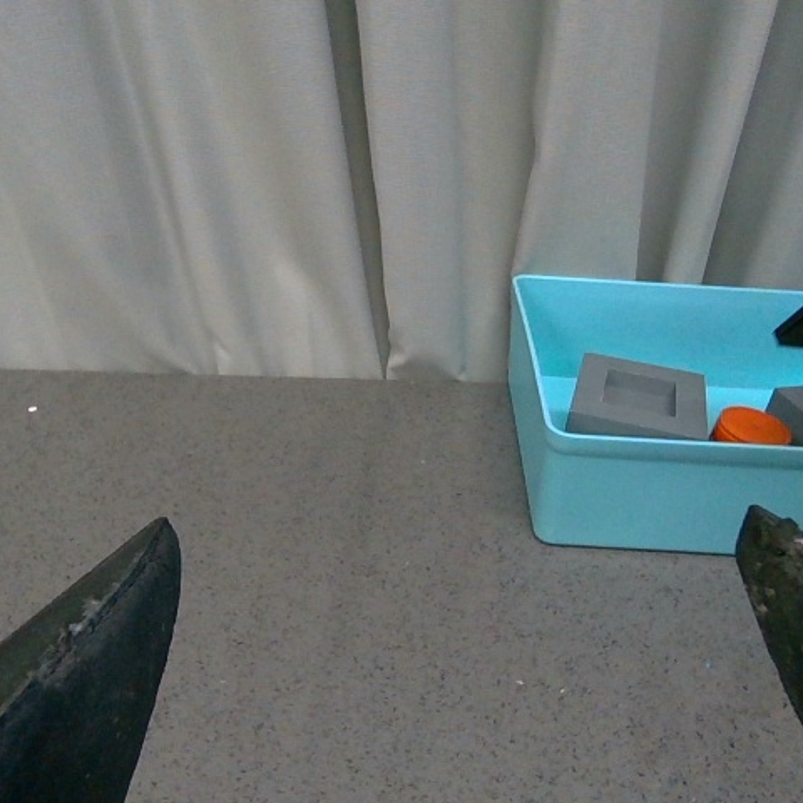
How far apart are the jaw tips and the blue box at <601, 489>?
(A) 16cm
(B) 35cm
=> B
